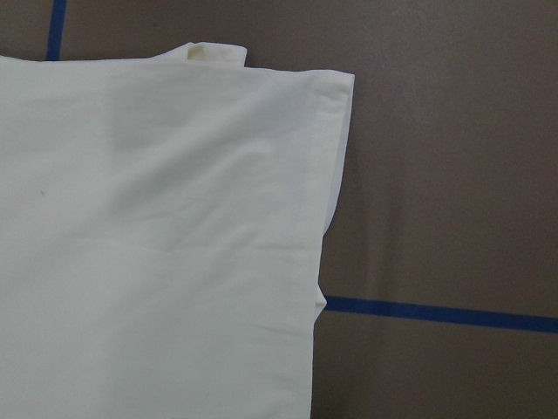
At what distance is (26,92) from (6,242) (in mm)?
106

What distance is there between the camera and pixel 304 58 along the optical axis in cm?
28.5

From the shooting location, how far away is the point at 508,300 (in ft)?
0.873

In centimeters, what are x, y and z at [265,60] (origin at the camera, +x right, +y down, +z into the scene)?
(-1.0, -10.5, 28.6)

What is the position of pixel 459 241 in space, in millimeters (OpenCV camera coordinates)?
(120, 22, 270)

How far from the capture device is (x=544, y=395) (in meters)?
0.261

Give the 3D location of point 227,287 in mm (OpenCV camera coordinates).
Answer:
(-34, 53, 267)

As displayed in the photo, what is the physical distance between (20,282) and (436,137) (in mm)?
303

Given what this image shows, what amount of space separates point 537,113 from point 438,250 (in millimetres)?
115

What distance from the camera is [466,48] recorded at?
0.279 meters

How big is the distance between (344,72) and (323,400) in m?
0.223

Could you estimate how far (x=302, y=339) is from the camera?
25.7cm

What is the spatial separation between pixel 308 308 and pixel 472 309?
0.359 feet

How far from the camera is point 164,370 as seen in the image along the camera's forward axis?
0.868 ft

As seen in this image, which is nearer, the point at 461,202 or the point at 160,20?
the point at 461,202

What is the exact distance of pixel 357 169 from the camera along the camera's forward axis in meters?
0.277

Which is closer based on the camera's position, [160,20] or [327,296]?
[327,296]

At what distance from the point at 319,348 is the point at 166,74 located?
211 mm

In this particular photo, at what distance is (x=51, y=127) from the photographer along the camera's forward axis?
0.279 meters

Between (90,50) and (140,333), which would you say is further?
(90,50)

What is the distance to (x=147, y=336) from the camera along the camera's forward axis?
0.266 meters
